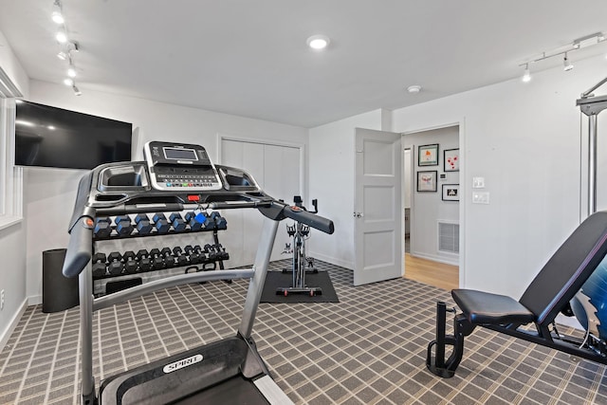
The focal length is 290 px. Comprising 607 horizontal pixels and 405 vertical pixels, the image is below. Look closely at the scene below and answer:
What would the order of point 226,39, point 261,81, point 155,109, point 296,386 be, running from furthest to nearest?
1. point 155,109
2. point 261,81
3. point 226,39
4. point 296,386

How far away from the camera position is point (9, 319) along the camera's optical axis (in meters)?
2.52

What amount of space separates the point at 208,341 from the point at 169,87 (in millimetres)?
2754

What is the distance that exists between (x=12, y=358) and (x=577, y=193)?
4.85 metres

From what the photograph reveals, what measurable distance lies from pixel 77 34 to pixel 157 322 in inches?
98.1

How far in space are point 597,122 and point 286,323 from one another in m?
3.31

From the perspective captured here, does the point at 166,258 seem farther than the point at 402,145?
No

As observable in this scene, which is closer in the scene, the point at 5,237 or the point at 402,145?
the point at 5,237

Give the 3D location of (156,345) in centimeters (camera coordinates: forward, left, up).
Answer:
(231, 117, -114)

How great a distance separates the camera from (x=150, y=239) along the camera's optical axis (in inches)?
149

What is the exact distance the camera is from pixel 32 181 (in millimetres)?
3090

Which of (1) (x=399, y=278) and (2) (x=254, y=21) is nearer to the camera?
(2) (x=254, y=21)

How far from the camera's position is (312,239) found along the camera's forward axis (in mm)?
5438

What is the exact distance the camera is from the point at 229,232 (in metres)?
4.52

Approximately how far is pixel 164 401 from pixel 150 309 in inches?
74.6

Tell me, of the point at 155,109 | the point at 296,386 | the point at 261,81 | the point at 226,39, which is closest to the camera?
the point at 296,386

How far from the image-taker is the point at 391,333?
252cm

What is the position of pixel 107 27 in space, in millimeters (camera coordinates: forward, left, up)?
(2115, 1431, 1282)

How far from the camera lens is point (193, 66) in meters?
2.79

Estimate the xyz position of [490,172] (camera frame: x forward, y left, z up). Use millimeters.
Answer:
(3252, -2105, 341)

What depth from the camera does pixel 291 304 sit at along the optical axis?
3.16m

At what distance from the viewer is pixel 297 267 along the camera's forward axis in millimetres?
3613

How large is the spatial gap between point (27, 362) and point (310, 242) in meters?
4.01
